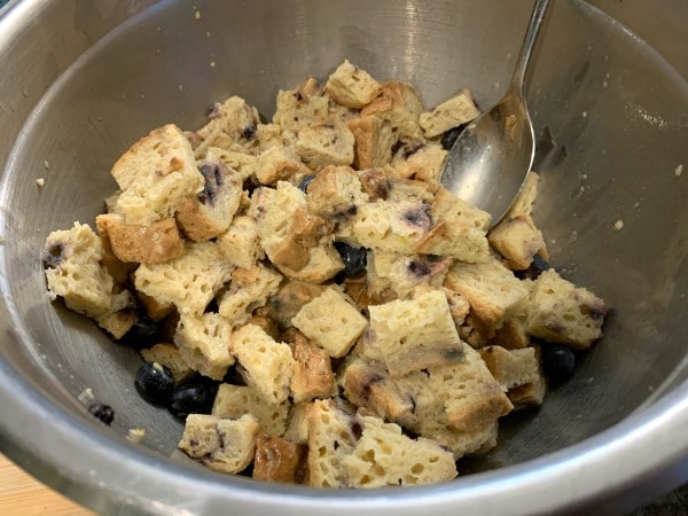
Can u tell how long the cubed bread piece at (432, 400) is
47 millimeters.
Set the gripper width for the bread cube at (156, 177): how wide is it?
32 millimeters.
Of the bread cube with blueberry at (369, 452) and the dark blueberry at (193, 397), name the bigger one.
The bread cube with blueberry.
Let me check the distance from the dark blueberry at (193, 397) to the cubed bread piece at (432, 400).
71 millimeters.
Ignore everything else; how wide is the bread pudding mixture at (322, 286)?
166 millimeters.
